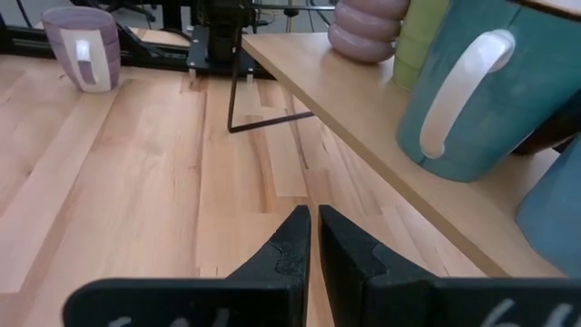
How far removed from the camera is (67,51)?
15.38 inches

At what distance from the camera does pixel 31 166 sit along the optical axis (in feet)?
1.096

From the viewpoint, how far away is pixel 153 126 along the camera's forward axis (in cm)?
42.5

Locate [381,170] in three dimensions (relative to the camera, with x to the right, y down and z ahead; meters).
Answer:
(0.072, 0.004, 0.225)

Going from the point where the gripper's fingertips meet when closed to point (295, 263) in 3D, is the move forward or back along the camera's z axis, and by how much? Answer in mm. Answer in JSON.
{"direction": "back", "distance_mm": 46}

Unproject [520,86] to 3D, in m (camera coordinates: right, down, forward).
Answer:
(0.132, -0.044, 0.164)

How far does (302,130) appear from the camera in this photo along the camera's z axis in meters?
0.490

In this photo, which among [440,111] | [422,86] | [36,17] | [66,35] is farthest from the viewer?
[36,17]

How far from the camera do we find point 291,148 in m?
0.448

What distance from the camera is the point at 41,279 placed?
0.824 feet

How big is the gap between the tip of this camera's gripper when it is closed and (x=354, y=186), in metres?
0.316

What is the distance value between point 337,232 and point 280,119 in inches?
16.83

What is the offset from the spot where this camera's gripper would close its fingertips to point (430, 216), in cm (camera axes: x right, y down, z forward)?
(8.8, 1.7, 9.2)

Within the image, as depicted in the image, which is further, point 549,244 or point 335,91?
point 335,91

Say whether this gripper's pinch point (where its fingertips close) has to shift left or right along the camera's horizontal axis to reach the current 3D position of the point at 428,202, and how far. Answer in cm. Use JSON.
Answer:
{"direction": "right", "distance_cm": 8.6}

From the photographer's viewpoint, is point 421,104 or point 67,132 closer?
point 421,104

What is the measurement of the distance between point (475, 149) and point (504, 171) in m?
0.072

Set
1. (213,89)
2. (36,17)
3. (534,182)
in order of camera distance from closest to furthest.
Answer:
1. (534,182)
2. (213,89)
3. (36,17)

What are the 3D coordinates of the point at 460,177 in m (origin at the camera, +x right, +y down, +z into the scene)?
(0.130, 0.009, 0.220)

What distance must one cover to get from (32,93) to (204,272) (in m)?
0.391

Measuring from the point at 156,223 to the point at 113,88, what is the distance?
0.286 m

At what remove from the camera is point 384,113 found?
0.908ft

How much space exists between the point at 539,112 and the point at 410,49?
151mm

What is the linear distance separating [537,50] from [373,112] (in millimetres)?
135

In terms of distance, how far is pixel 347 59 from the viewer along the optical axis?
1.181 ft

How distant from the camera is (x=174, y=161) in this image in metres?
0.383

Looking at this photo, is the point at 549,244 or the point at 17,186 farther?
the point at 17,186
